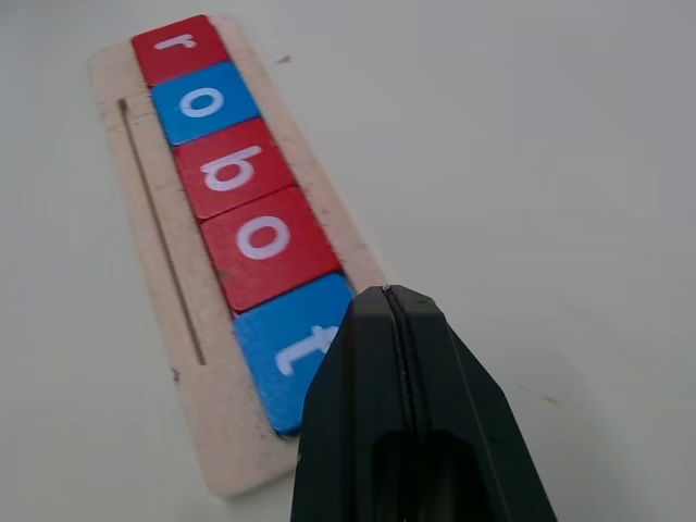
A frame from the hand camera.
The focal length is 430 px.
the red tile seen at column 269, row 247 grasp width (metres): 0.031
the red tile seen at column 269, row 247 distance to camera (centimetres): 12.1
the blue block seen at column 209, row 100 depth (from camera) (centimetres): 14.8
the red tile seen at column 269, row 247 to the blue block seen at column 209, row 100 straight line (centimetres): 6.3
